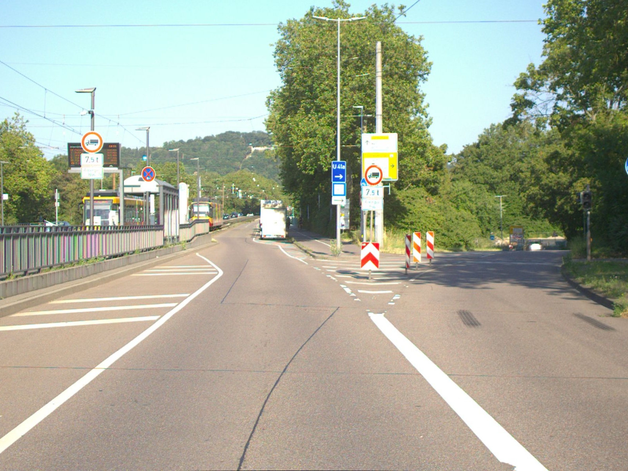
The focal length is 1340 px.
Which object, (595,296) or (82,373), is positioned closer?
(82,373)

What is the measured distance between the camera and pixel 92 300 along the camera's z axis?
1019 inches

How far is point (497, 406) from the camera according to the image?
11.7 metres

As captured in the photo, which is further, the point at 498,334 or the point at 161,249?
the point at 161,249

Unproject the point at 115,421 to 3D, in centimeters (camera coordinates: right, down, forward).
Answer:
(-154, 144, 1041)

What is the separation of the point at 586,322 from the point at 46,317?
8.94 meters

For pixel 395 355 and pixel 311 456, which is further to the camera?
pixel 395 355

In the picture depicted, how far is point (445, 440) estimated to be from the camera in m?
9.63

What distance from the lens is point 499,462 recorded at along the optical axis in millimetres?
8823

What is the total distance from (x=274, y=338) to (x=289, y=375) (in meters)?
4.56

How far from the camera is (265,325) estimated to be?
2066cm

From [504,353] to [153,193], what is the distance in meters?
35.3

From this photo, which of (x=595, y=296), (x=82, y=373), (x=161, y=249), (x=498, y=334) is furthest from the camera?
(x=161, y=249)

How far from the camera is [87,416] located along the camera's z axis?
10.7 metres

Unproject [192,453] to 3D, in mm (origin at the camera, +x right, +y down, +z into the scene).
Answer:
(-815, 1450, 8997)

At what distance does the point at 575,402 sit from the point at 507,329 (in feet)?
28.2

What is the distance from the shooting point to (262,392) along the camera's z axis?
12.4 m

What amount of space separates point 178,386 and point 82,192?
956 inches

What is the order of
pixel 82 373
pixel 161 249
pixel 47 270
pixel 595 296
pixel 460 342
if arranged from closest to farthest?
pixel 82 373 → pixel 460 342 → pixel 47 270 → pixel 595 296 → pixel 161 249

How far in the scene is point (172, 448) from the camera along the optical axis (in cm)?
917

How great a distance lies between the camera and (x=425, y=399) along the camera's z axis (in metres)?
12.0

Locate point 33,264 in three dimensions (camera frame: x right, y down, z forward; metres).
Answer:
(-5.31, 0.55, 25.38)

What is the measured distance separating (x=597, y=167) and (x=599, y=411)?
60.3 m
